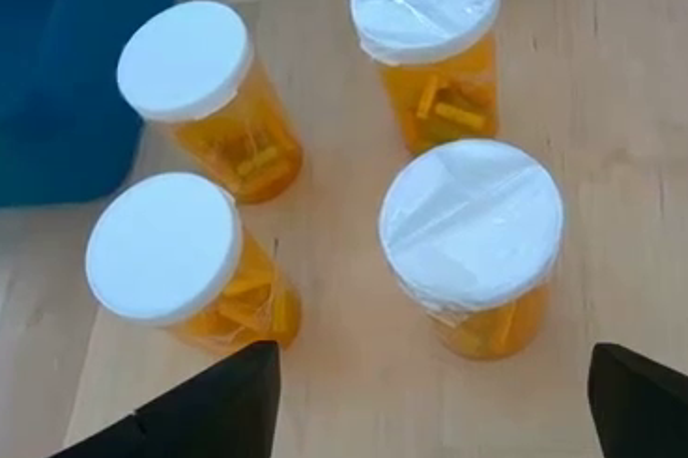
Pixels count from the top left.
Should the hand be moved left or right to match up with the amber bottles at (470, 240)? right
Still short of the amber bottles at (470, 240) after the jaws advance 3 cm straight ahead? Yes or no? Yes.
